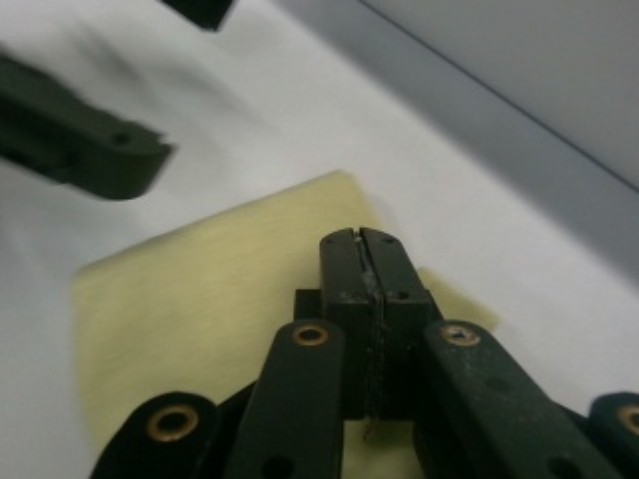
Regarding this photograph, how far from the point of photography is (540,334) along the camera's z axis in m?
0.118

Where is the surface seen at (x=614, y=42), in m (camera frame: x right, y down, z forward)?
(0.079, -0.052, 0.115)

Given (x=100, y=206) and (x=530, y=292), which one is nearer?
(x=530, y=292)

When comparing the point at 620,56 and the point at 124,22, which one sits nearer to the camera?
the point at 620,56

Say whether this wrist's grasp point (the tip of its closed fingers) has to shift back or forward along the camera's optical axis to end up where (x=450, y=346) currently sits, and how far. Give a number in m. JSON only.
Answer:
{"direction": "back", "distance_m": 0.047}

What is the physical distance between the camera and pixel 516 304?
123 millimetres

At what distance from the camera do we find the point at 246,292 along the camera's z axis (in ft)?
0.336

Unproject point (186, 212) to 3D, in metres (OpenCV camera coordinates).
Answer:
(-0.044, -0.009, 0.144)

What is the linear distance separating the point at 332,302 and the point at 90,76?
0.538ft

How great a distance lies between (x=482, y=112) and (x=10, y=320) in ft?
0.558

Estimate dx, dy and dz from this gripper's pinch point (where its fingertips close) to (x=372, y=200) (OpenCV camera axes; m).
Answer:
(0.009, -0.019, 0.031)

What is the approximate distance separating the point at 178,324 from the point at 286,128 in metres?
0.088

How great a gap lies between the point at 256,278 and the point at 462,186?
7.9cm

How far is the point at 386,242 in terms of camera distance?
0.092 meters

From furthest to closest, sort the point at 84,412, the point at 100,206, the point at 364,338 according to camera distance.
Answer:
the point at 100,206
the point at 84,412
the point at 364,338

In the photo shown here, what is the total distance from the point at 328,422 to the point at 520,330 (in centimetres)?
8.8

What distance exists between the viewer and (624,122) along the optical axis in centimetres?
12.6

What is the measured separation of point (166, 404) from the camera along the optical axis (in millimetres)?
55

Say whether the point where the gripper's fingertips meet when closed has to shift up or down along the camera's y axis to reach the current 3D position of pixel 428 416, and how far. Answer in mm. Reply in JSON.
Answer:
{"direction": "down", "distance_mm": 21}

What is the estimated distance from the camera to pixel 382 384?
0.242 feet

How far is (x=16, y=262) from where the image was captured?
0.448 feet

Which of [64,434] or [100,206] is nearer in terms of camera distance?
[64,434]

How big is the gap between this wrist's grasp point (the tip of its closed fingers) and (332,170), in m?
0.048

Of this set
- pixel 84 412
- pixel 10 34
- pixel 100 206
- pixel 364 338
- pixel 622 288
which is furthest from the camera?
pixel 10 34

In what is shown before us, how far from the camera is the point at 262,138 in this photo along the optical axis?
159mm

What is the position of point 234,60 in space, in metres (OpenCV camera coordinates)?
(-0.036, -0.075, 0.181)

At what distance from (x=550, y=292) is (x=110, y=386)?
0.385 feet
